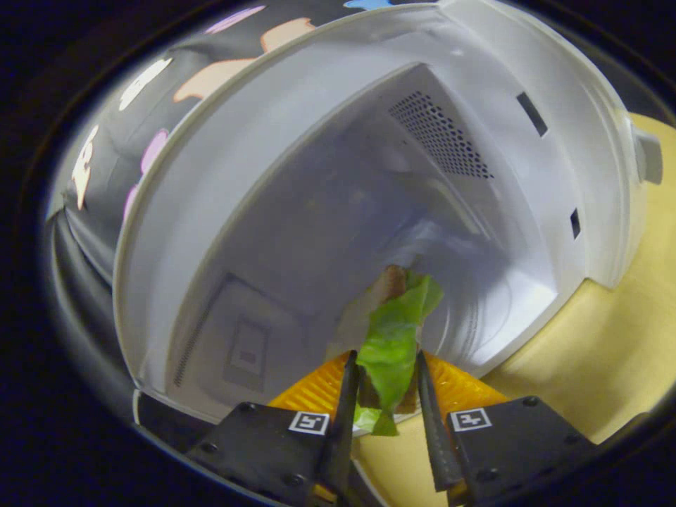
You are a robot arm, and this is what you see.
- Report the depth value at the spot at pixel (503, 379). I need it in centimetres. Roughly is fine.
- 13 cm.
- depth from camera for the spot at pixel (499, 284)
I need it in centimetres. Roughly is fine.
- 16 cm.
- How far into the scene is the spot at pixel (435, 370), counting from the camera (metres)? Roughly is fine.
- 0.10 m.
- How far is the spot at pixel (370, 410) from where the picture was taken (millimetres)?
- 95 mm.
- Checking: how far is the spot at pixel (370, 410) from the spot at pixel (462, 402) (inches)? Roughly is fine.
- 2 in.
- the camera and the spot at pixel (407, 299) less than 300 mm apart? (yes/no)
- Yes.
